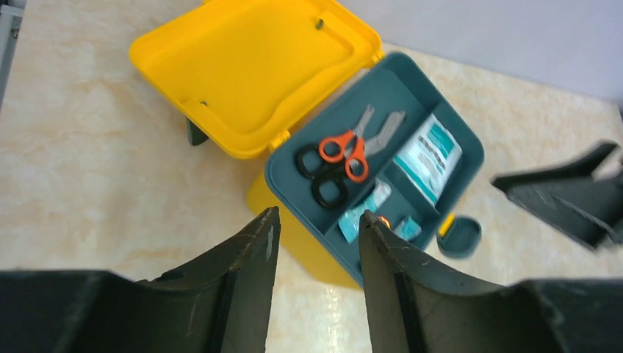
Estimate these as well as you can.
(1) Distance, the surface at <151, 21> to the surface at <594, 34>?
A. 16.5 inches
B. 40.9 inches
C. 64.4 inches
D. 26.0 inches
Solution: D. 26.0 inches
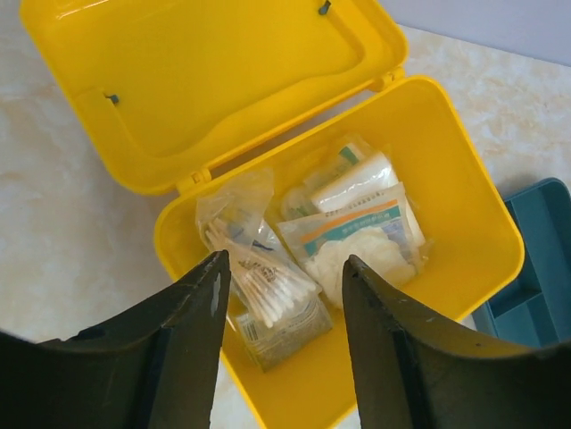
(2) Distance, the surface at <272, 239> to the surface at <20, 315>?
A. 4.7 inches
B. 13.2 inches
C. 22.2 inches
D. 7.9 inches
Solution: D. 7.9 inches
